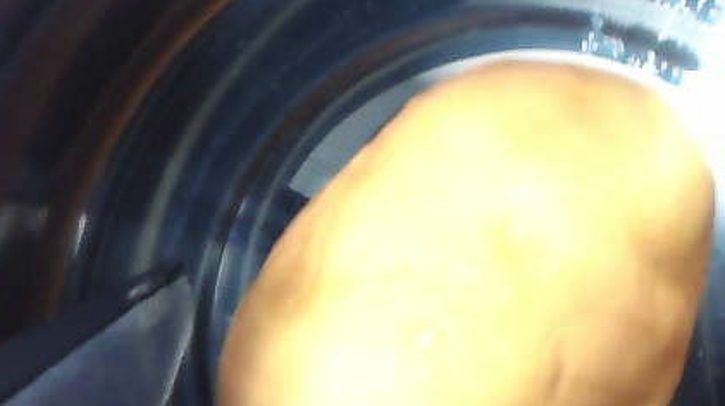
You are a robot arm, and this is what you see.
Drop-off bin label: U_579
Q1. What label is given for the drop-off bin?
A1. The drop-off bin's label is U_579.

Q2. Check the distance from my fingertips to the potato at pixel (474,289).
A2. roughly 4.6 cm

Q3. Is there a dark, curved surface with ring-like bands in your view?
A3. Yes, there is.

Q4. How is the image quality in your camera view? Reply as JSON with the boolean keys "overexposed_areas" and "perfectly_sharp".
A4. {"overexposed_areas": true, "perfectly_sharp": false}

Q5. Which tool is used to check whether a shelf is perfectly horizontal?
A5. A spirit level

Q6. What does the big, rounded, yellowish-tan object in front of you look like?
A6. A potato

